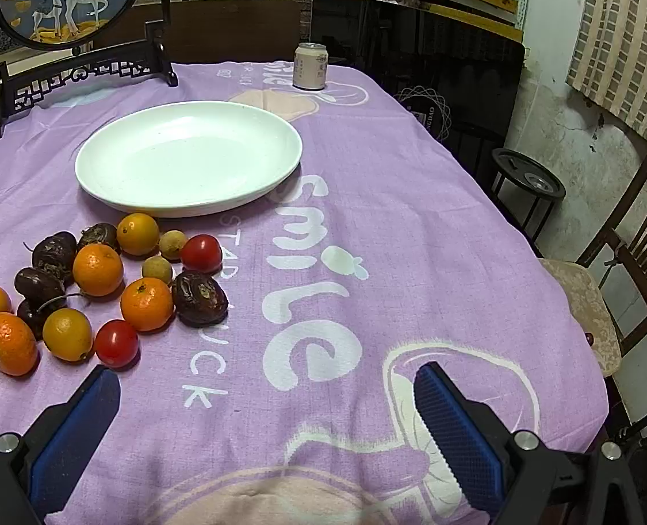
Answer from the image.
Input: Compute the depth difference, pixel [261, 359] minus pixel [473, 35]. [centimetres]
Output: -94 centimetres
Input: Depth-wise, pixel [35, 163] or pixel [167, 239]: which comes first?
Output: Pixel [167, 239]
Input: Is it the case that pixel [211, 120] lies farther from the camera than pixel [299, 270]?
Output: Yes
